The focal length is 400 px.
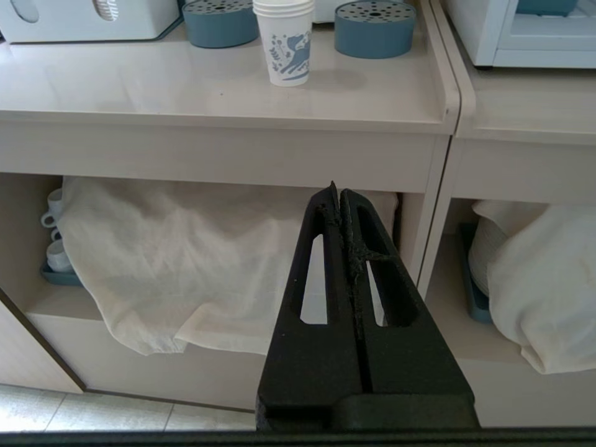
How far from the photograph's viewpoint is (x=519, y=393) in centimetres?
80.6

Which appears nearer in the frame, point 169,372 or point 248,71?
point 248,71

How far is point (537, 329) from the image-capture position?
73.8 centimetres

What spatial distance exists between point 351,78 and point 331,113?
9.9cm

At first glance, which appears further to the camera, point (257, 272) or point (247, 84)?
point (257, 272)

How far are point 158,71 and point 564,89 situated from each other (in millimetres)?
538

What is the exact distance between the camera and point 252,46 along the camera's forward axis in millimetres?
644

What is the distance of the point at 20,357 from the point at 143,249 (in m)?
0.511

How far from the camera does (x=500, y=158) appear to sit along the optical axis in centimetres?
45.6

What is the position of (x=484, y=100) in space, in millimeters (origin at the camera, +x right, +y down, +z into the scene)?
(220, -145, 474)

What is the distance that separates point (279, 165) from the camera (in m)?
0.513

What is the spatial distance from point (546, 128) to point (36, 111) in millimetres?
599

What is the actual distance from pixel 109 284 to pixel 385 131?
67.6 cm

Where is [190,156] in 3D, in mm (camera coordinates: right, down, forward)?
(-138, -86, 525)

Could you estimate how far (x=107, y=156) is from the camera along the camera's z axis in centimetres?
54.6

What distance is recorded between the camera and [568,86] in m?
0.490

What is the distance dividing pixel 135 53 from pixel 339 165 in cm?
40.0

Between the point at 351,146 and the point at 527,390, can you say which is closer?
the point at 351,146

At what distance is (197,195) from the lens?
0.799 m

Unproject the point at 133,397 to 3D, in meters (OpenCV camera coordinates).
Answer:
(-0.457, 0.483, 1.132)

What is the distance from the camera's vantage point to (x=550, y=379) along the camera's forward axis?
0.755 meters
